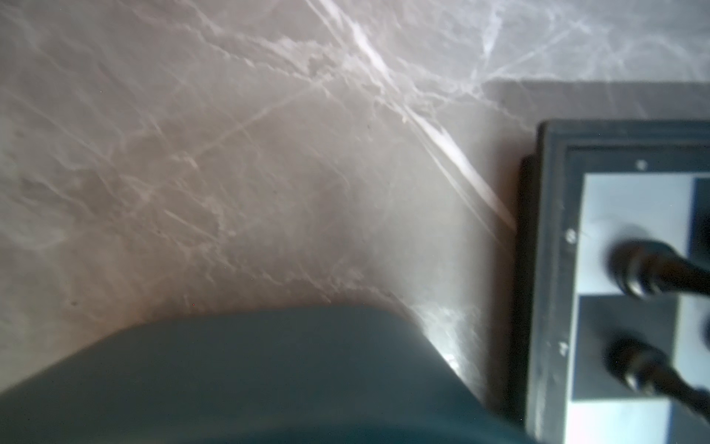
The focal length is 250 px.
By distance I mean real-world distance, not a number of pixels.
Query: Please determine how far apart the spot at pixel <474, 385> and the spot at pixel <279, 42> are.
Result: approx. 14.4 cm
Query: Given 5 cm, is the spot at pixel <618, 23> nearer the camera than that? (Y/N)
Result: N
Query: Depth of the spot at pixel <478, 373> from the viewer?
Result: approx. 10.0 cm
